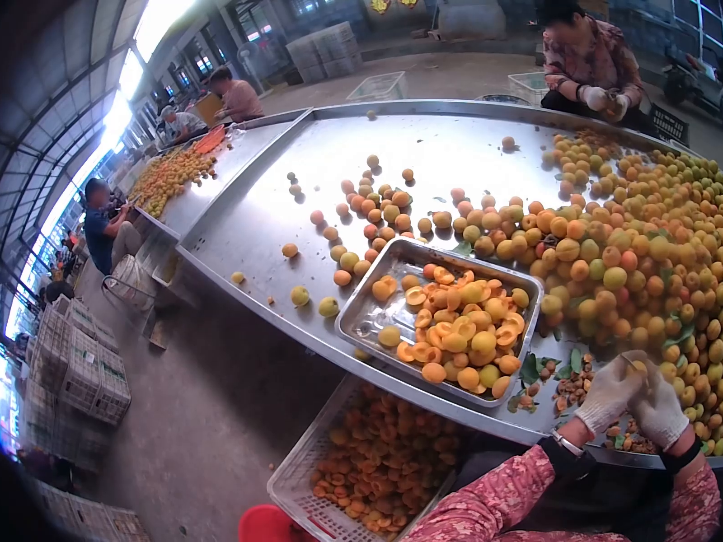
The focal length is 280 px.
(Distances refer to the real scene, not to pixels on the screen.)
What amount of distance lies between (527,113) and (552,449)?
1.08 meters

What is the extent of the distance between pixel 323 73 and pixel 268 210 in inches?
150.12

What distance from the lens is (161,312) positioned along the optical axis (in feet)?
5.08

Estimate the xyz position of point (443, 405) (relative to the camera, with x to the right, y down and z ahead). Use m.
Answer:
(0.126, 0.216, 0.391)

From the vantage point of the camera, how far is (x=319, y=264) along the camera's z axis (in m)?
0.73

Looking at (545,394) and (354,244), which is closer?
(545,394)

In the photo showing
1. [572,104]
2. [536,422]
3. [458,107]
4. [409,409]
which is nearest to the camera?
[536,422]

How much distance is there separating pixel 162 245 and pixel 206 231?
94.0cm

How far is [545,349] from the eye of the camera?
0.42 meters

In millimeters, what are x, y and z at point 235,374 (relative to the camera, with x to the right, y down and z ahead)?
(-578, 468, 1108)

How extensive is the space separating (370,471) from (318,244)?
2.063 feet

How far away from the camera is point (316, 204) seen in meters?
0.91

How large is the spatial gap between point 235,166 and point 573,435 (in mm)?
1715

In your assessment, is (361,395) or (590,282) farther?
(361,395)

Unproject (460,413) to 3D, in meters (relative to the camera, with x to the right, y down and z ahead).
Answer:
(0.151, 0.226, 0.376)

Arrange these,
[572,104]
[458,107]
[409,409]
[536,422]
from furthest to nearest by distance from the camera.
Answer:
1. [458,107]
2. [572,104]
3. [409,409]
4. [536,422]

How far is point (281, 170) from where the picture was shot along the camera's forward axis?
3.778ft

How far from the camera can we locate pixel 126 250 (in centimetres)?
160.0

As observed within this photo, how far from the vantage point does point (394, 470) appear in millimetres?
550

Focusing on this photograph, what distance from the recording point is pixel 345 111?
1278mm

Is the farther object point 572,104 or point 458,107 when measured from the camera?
point 458,107

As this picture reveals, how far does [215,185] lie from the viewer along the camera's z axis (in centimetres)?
138.6

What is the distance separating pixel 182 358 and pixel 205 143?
5.450 feet
